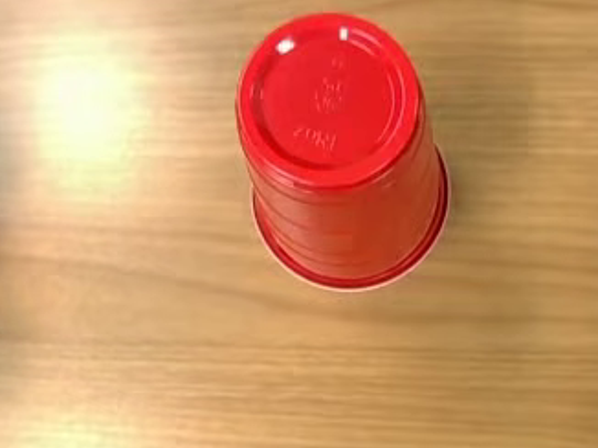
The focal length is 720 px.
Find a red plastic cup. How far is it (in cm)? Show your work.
Location: (347, 171)
Endpoints: (252, 178), (429, 124)
Apparent size = √((429 − 252)² + (178 − 124)²) = 185 px
Physical size ≈ 6.6 cm
Distance from the camera = focal length × physical size ÷ apparent size = 720 × 6.6 ÷ 185 = 25.7 cm
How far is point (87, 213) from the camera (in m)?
0.35
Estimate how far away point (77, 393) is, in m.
0.34
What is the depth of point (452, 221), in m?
0.35
